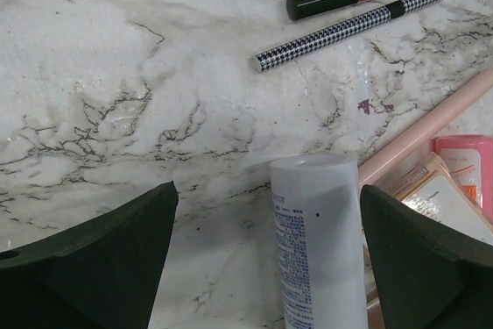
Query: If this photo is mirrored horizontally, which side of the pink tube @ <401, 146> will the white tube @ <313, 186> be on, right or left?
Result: Right.
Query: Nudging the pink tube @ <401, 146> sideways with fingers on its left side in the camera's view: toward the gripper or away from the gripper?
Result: Away from the gripper.
